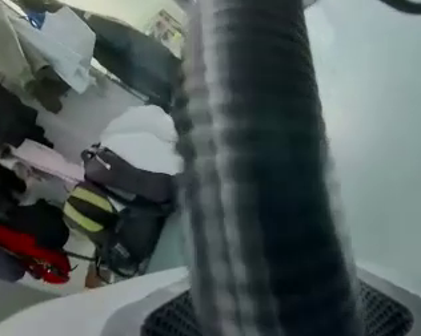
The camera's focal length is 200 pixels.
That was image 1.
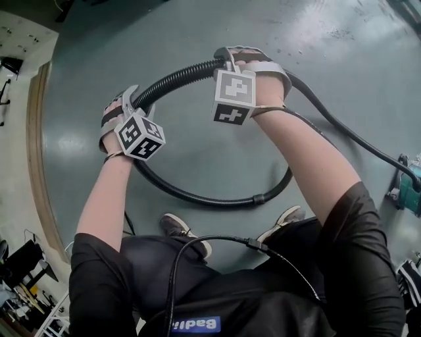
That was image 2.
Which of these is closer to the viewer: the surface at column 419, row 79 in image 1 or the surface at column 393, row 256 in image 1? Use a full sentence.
Of the surface at column 419, row 79 in image 1 and the surface at column 393, row 256 in image 1, the camera is closer to the surface at column 393, row 256 in image 1.
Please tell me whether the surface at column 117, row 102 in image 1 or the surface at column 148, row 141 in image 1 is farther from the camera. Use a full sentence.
Comparing the surface at column 148, row 141 in image 1 and the surface at column 117, row 102 in image 1, the more distant object is the surface at column 117, row 102 in image 1.
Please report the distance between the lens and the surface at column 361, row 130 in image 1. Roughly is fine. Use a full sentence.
The camera sees the surface at column 361, row 130 in image 1 at a depth of 14 inches.
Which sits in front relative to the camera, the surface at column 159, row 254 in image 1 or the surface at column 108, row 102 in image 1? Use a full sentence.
In the depth comparison of the surface at column 159, row 254 in image 1 and the surface at column 108, row 102 in image 1, the closer one is the surface at column 159, row 254 in image 1.
